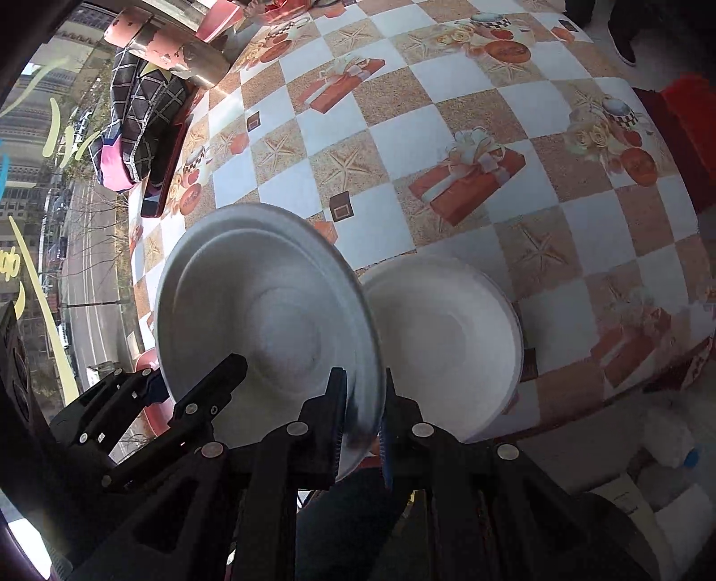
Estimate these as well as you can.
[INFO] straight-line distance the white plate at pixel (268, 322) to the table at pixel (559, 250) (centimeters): 21
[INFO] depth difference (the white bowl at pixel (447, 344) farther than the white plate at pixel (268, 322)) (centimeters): 4
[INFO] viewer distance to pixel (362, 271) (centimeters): 22
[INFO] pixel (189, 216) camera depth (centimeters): 28
